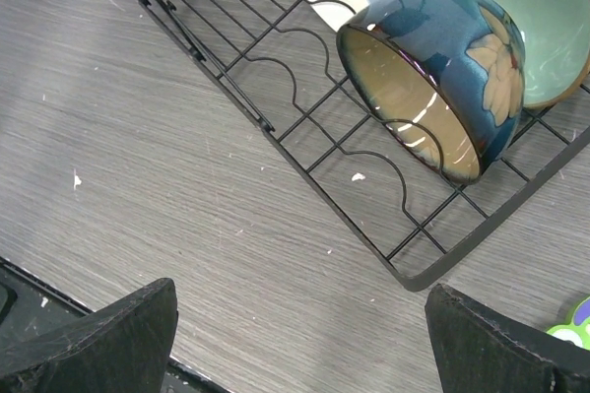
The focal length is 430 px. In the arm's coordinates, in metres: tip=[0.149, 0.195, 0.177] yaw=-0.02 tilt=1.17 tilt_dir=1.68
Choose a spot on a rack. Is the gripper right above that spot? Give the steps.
Rack: at (257, 43)
Spot straight below the gripper: (374, 329)
Offset right in the image ≈ -0.094 m
Offset up in the image ≈ 0.258 m
Image right, in the arm's axes = (cos(yaw), sin(yaw)) = (cos(-0.02), sin(-0.02)) = (1.000, -0.020)
Image up, in the arm's axes = (-sin(yaw), cos(yaw)) = (0.020, 1.000)
Move = offset right × image right + offset up × image up = -0.094 × (1.000, -0.020) + 0.258 × (0.020, 1.000) = (-0.089, 0.260) m
Target = tip + move = (0.149, 0.195) + (-0.089, 0.260) = (0.060, 0.455) m
Distance to move = √((-0.089)² + 0.260²) = 0.275 m
Lined up (within 0.02 m)? 0.275 ≥ 0.02, so no
